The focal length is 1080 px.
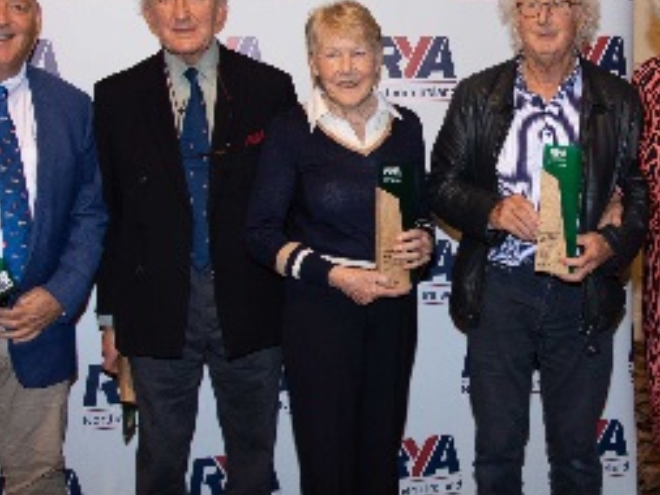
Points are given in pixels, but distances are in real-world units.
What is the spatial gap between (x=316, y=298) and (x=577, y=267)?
670 mm

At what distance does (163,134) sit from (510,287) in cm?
102

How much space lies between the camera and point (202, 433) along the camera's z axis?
12.2ft

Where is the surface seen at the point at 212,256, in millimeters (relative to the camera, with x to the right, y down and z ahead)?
(-305, 20, 2997)

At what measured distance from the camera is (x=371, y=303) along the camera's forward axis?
281 cm

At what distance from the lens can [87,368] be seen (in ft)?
12.0

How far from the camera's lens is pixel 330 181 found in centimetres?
279

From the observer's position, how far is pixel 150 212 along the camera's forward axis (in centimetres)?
300

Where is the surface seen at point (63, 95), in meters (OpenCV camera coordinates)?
(-0.69, -0.41, 2.96)

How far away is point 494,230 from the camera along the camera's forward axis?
2824 millimetres

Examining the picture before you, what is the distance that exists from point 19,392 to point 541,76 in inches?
63.0

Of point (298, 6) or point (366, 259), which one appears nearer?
point (366, 259)

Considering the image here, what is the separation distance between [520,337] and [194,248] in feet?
3.01

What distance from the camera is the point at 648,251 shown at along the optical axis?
2.92 meters

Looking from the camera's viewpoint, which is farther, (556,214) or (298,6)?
(298,6)

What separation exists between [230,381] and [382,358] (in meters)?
0.51

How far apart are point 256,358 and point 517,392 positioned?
732 millimetres

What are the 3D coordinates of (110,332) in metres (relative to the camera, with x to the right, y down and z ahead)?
(-0.60, 0.23, 3.19)

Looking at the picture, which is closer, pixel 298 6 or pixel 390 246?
pixel 390 246

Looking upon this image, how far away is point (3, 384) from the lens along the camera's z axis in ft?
9.76

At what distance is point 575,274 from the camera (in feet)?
8.94
